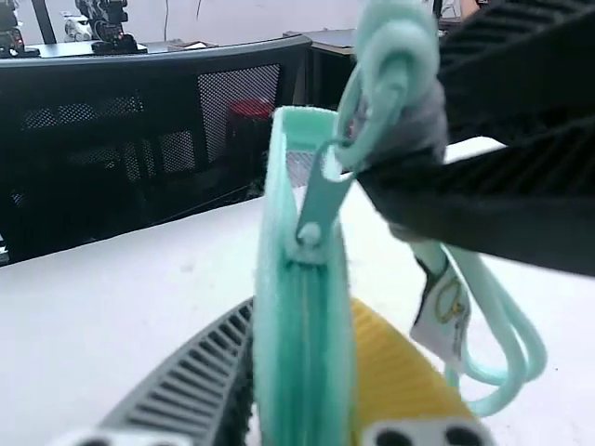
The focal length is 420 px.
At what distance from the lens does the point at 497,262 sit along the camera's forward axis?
1.458 ft

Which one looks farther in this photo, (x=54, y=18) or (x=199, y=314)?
(x=54, y=18)

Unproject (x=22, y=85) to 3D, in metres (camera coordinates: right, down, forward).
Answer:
(-0.289, -0.144, 0.443)

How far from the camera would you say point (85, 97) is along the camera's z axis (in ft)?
1.57

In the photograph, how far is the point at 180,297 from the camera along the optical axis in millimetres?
410

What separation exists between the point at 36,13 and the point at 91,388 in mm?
1506

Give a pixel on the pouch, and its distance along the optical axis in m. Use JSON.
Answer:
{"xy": [297, 372], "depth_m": 0.093}

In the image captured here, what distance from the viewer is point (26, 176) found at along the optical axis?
1.794 feet

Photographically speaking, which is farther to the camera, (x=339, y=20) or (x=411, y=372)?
(x=339, y=20)

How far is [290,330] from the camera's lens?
9.4 cm

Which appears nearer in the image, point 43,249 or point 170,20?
point 43,249

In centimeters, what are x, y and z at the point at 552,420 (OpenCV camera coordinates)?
(17.2, 13.3, 28.1)

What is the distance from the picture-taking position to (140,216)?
643 millimetres

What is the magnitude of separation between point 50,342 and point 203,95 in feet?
1.12

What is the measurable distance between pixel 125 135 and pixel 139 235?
0.14m

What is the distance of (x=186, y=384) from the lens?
0.310ft

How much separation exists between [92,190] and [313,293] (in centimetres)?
57.4

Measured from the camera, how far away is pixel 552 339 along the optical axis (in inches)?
13.61
